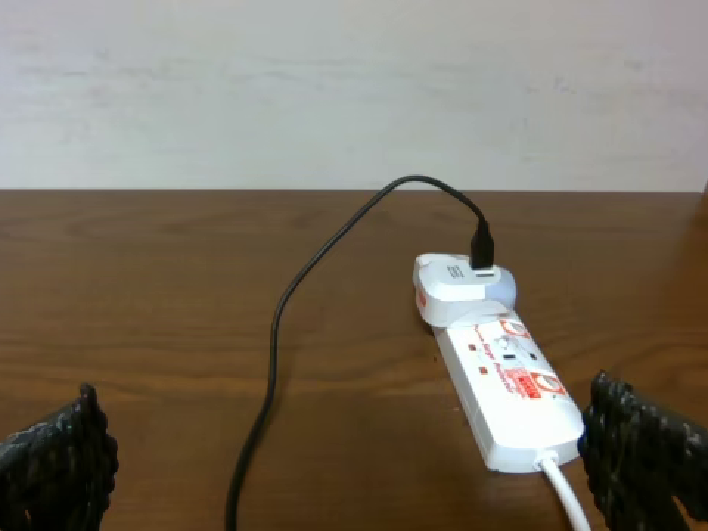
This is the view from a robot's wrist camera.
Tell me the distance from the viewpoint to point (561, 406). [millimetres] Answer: 296 millimetres
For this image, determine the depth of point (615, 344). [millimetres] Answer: 391 millimetres
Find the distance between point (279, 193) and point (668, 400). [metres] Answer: 0.45 metres
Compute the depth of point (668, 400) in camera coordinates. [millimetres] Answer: 342 millimetres
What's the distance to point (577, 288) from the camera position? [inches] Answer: 18 inches
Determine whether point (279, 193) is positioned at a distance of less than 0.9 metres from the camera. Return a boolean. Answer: true
